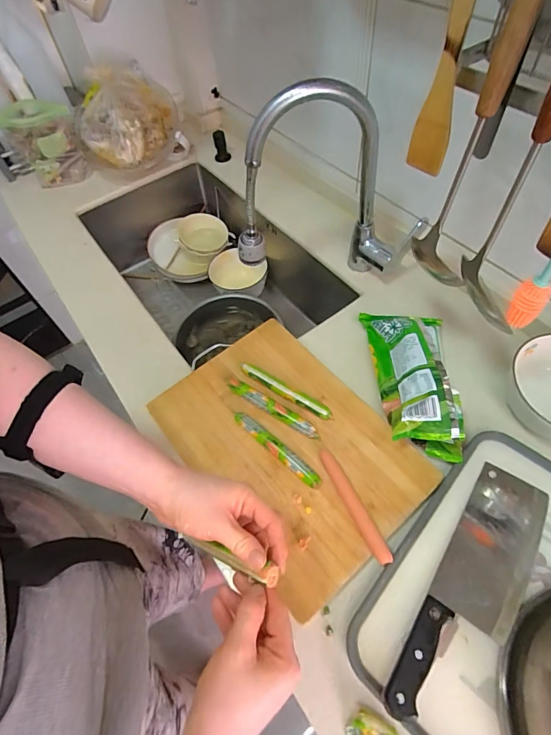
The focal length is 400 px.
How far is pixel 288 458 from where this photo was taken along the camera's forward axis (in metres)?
0.546

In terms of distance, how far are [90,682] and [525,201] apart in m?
0.721

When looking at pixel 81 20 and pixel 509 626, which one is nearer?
pixel 509 626

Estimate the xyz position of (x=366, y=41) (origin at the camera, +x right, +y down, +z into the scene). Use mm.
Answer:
(155, -556, 653)

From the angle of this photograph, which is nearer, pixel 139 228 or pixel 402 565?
pixel 402 565

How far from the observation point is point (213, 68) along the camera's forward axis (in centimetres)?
93.2

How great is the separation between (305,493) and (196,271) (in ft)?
2.317

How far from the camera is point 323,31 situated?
67.6 centimetres

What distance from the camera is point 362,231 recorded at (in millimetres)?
704

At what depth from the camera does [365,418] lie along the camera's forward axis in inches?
23.05

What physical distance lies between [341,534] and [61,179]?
1039 mm

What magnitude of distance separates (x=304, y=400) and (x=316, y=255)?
350 millimetres

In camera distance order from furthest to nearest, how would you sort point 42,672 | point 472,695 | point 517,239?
1. point 517,239
2. point 472,695
3. point 42,672

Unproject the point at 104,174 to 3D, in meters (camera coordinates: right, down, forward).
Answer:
(-0.418, -0.473, 0.955)

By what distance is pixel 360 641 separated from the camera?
45.4cm

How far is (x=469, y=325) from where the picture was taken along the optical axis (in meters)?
0.652

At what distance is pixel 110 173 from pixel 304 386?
29.09 inches

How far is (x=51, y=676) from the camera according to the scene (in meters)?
0.289

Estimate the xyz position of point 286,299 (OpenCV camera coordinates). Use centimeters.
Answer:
(3.1, -18.8, 108.1)

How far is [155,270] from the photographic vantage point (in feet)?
3.708

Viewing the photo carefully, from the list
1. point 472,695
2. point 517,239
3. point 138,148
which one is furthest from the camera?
point 138,148

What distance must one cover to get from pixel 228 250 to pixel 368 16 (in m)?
0.578

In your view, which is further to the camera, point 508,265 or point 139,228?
point 139,228
